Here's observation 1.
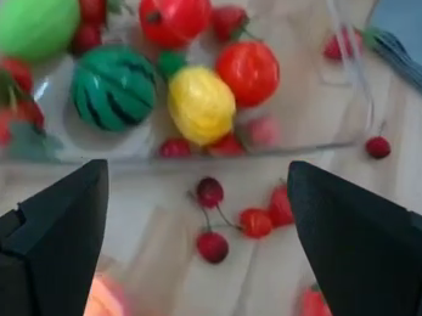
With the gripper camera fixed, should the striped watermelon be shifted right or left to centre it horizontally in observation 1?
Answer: right
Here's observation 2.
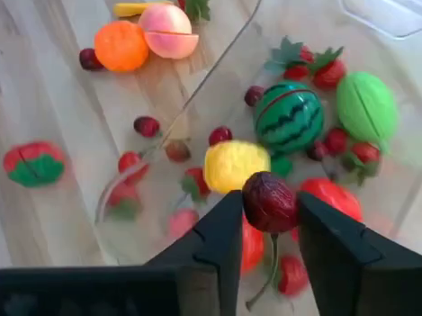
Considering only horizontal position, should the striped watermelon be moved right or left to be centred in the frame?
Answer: left
